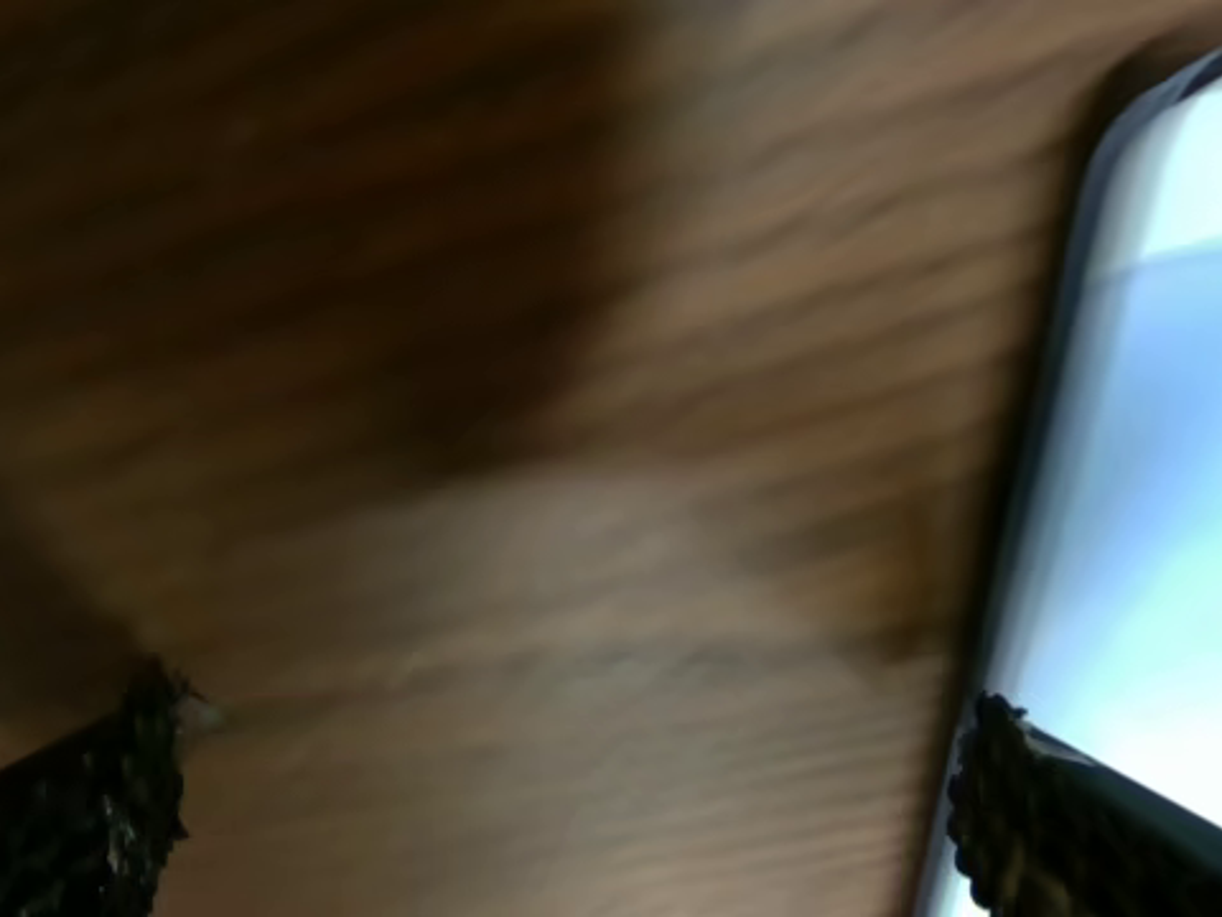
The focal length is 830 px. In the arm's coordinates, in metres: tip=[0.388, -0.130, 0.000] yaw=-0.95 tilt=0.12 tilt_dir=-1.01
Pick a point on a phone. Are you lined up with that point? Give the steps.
Phone: pixel (1182, 648)
Spot straight below the gripper: (562, 701)
Error right in the picture ~ 0.079 m
Error up in the picture ~ 0.005 m
Picture right, in the arm's axes = (cos(yaw), sin(yaw)) = (cos(-0.95), sin(-0.95)) = (0.582, -0.813)
Picture up, in the arm's axes = (-sin(yaw), cos(yaw)) = (0.813, 0.582)
Move = error right * picture right + error up * picture up = 0.079 * (0.582, -0.813) + 0.005 * (0.813, 0.582) = (0.050, -0.061) m
Goal = tip + move = (0.388, -0.130) + (0.050, -0.061) = (0.438, -0.191) m
Length of the move = sqrt(0.050**2 + (-0.061)**2) = 0.079 m
Lined up (within 0.02 m)? 0.079 >= 0.02, so no
